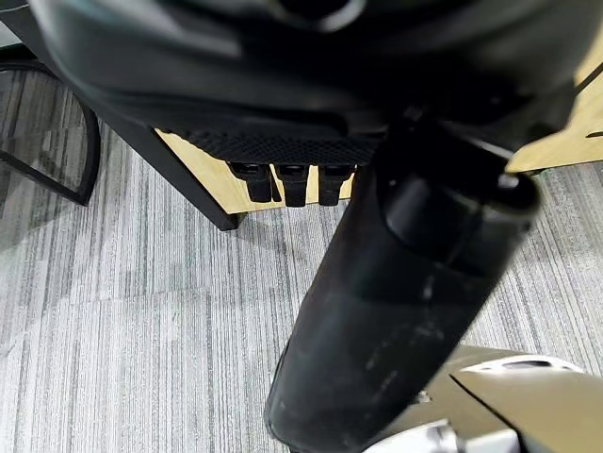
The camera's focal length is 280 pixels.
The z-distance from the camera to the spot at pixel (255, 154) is 7.9 cm.
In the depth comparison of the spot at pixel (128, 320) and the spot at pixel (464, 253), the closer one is the spot at pixel (464, 253).
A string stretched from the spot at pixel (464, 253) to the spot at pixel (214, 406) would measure 67.1 cm.
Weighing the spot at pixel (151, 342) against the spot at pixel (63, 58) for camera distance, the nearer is the spot at pixel (63, 58).
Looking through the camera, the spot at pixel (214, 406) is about 58.0 cm away.
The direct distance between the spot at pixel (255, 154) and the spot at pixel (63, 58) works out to 4.2 cm.
